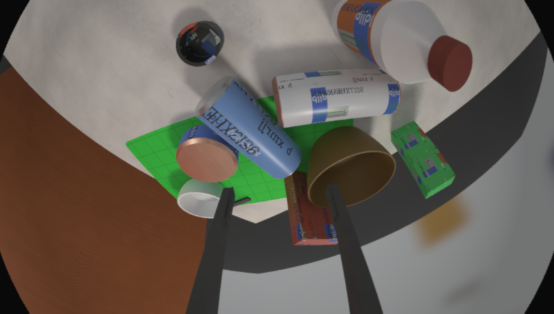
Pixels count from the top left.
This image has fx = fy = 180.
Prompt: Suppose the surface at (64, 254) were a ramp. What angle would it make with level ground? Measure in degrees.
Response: 90

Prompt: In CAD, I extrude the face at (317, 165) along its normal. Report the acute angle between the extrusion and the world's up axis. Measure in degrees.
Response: 80

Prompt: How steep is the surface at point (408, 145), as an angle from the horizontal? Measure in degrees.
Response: 90

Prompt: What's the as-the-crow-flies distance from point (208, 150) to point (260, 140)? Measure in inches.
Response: 2.7

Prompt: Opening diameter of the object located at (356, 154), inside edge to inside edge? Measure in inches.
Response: 5.0

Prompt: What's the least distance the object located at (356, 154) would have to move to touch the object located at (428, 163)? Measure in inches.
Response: 1.1

